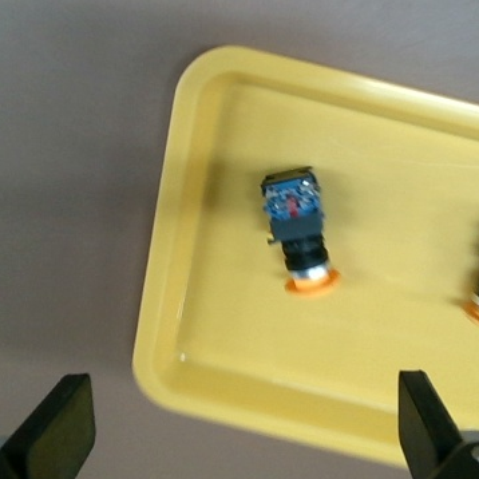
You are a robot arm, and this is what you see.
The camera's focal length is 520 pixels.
remaining fingertip advance to the tray at <197, 137> (cm) = 17.5
the tray at <197, 137> L/R of the jaws = left
Fingers up or down in cam image for the tray at <197, 137> = up
